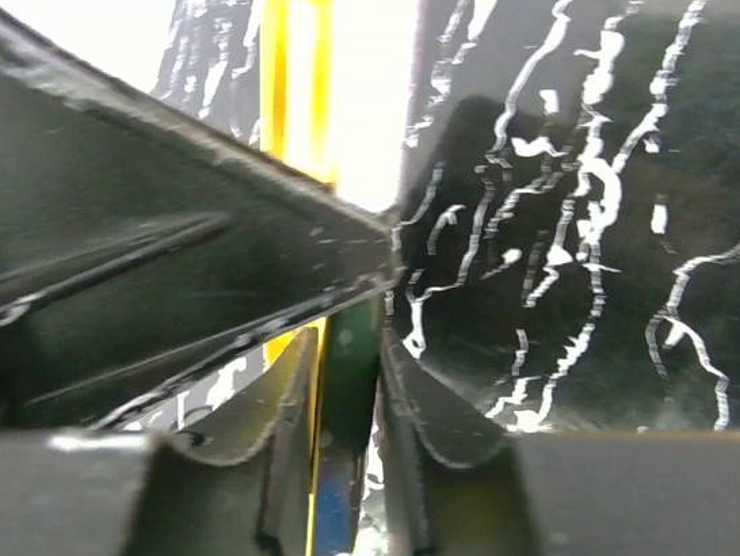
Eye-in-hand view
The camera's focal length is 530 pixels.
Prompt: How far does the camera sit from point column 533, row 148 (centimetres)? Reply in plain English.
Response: Roughly 23.2cm.

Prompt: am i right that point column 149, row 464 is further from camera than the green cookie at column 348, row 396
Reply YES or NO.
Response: NO.

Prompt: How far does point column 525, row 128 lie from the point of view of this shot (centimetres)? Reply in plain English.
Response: Roughly 23.5cm from the viewpoint.

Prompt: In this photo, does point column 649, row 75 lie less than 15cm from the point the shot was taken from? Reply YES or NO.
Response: NO.

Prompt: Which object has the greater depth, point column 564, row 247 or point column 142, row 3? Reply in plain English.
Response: The more distant is point column 142, row 3.

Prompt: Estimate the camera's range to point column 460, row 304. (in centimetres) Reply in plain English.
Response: Roughly 25.1cm.

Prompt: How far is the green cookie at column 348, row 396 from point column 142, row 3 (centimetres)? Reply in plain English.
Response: About 53.8cm.

